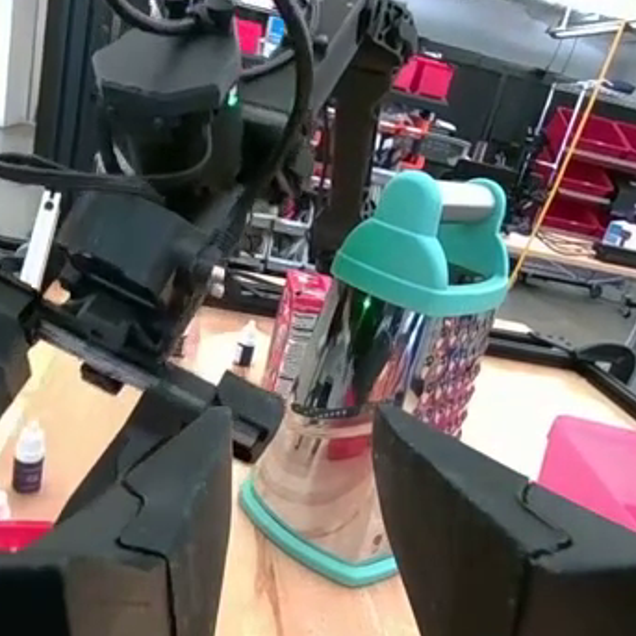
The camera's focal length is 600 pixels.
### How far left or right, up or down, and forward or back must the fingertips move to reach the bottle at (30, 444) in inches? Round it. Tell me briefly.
I'd say 6 in to the left, 6 in down and 9 in forward.

